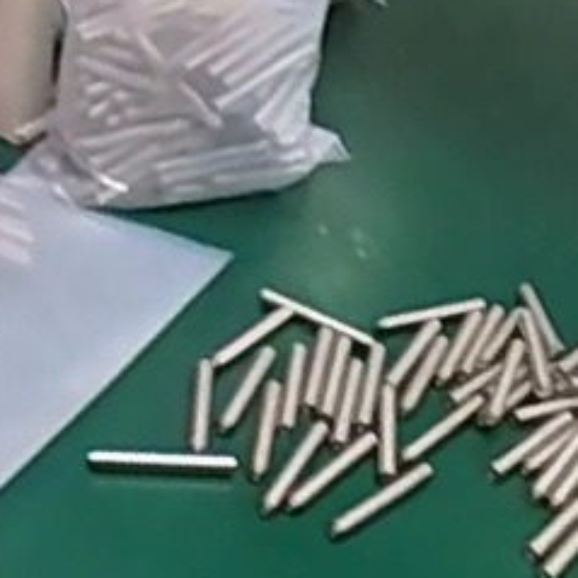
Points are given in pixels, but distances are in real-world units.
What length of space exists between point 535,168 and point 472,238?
0.065 meters

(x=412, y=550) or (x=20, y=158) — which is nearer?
(x=412, y=550)

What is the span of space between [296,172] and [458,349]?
0.489 ft

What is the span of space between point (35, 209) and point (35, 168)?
39 millimetres

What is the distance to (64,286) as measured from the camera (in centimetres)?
65.0

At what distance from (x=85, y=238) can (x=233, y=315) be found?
0.090 meters

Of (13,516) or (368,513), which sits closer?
(13,516)

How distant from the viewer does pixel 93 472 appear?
55.3 cm

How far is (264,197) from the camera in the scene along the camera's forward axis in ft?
2.474

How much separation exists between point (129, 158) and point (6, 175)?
70 millimetres

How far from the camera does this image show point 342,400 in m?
0.615

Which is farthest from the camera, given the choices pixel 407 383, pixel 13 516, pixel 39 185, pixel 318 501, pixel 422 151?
pixel 422 151

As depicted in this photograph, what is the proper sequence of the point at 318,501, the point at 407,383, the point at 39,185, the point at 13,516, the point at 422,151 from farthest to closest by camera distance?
the point at 422,151 → the point at 39,185 → the point at 407,383 → the point at 318,501 → the point at 13,516

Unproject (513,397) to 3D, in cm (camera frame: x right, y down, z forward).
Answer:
(9.9, 4.9, 63.7)

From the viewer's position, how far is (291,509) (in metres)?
0.561

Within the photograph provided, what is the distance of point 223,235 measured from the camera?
72.9 cm

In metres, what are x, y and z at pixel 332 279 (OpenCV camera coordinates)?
(0.022, -0.005, 0.734)

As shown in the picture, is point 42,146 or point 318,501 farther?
point 42,146

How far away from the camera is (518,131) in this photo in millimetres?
1036

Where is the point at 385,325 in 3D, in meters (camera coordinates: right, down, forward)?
(0.046, 0.018, 0.681)

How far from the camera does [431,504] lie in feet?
1.890

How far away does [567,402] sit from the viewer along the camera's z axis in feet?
2.097

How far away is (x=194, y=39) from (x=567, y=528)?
0.954ft
